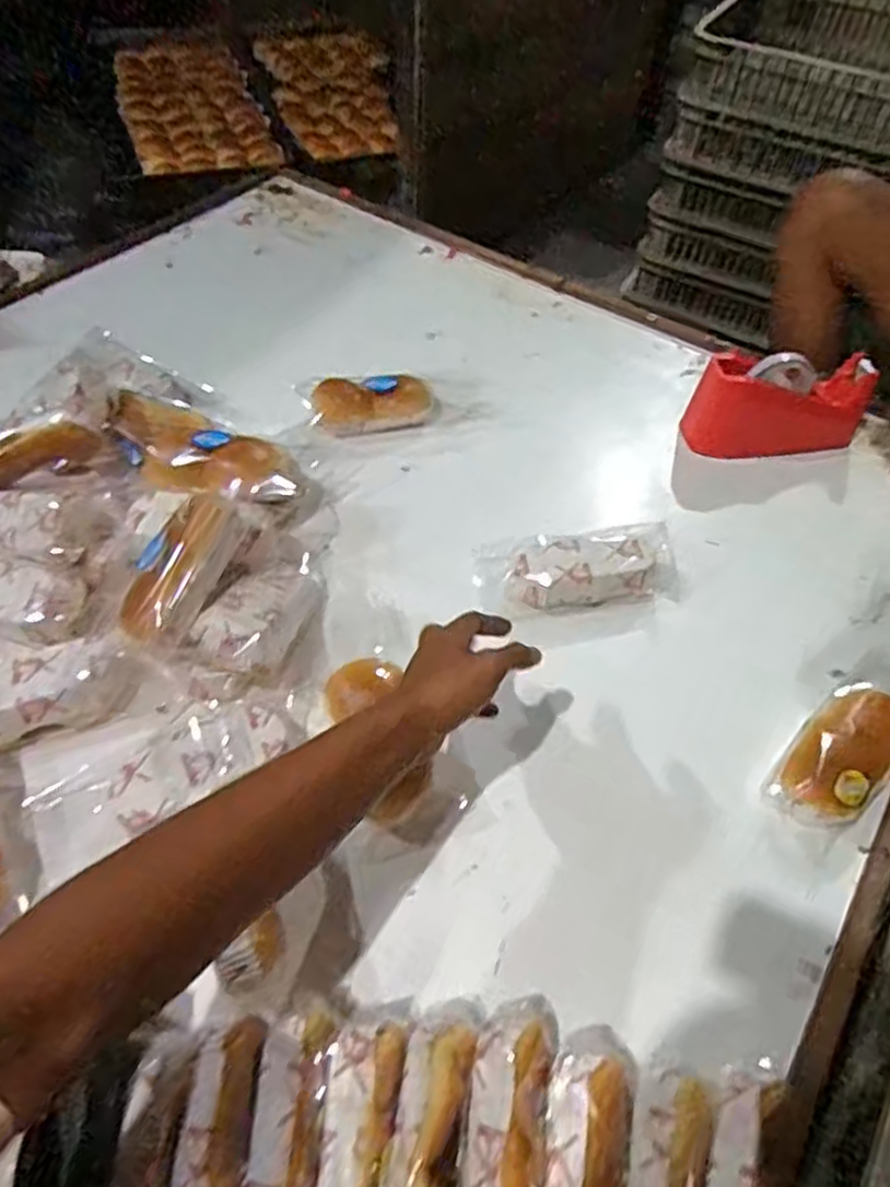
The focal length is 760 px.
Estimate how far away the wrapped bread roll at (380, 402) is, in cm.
89.8
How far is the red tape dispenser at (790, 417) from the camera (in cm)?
90.4
